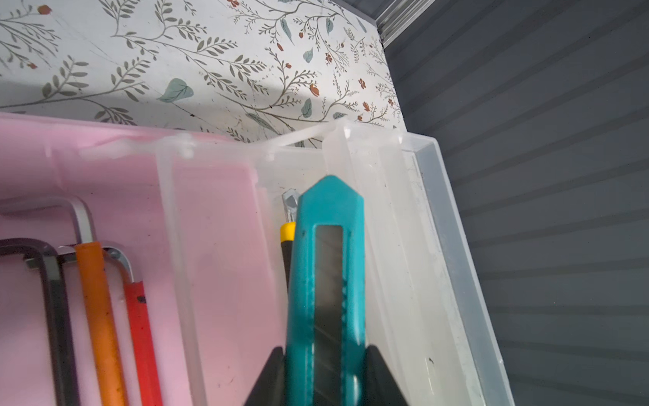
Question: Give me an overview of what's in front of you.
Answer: My gripper is holding a teal utility knife over a translucent organizer with divided compartments. Bent metal tools, some with orange and red coverings, lie in the pink-looking section on the left, and a tool with a yellow band is partly hidden behind the knife. The organizer sits on a white surface with a leafy floral print, beside a dark grey ridged area.

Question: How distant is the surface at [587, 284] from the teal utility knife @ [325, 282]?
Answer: 48.5cm.

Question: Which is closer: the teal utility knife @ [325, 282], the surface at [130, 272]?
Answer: The teal utility knife @ [325, 282].

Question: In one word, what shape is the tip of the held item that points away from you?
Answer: Pointed

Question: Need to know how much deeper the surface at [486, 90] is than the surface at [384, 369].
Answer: 37.9cm.

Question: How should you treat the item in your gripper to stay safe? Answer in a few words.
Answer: Keep any blade retracted.

